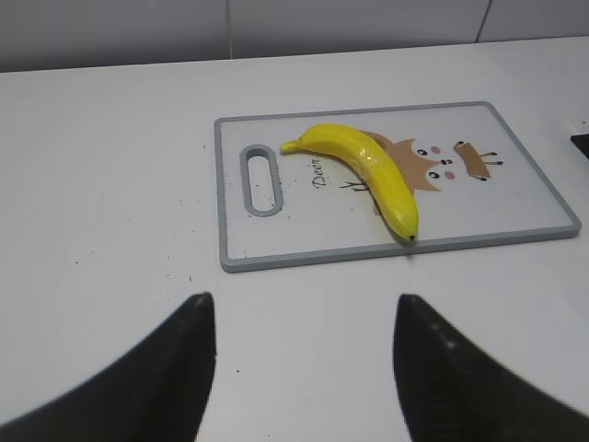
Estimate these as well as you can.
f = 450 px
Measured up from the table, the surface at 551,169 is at 0 millimetres.
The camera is 341 millimetres above the table.
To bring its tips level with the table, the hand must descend 231 millimetres.
